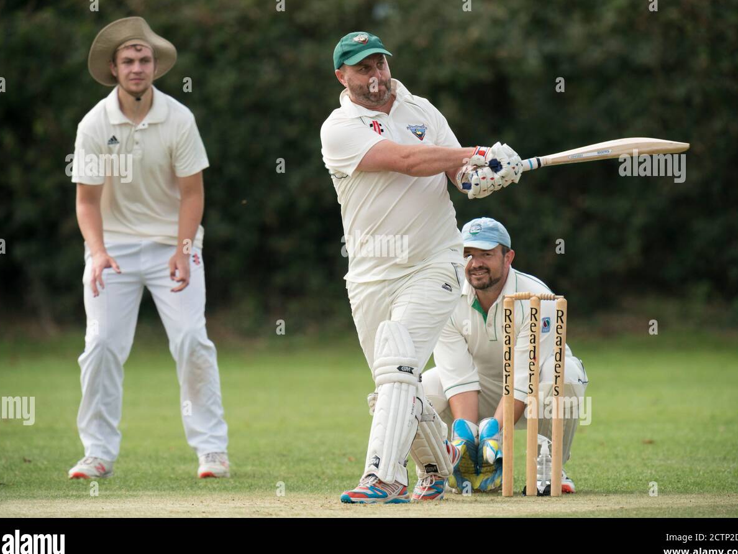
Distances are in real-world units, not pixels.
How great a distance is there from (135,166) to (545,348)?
2.69m

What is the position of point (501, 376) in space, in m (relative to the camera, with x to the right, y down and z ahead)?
(0.64, 0.48, 10.88)

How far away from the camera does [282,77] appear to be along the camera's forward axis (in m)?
25.6

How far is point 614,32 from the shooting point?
994 inches

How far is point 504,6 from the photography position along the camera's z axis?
25.5 meters

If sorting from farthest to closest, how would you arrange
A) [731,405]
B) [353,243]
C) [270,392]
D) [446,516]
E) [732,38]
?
[732,38] → [270,392] → [731,405] → [353,243] → [446,516]

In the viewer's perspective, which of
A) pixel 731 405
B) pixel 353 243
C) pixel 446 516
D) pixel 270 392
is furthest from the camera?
pixel 270 392

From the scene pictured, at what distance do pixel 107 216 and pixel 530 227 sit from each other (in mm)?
14049

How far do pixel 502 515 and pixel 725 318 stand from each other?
1802 cm

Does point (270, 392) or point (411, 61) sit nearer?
point (270, 392)

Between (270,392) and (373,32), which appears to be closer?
(270,392)

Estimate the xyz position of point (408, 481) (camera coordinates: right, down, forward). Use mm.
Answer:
(180, 932, 10273)

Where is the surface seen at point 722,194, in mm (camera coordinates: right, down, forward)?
(3953, -923, 25177)

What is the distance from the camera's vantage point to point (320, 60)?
25.3 meters

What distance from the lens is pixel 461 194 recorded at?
80.2 feet

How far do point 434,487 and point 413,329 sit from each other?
0.76m

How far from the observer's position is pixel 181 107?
474 inches

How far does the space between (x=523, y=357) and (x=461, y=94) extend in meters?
15.8

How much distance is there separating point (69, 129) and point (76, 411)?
27.0 ft

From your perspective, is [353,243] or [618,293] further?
[618,293]

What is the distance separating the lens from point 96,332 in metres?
11.3

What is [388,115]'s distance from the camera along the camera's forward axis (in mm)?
9460

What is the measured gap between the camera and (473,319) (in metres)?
10.7
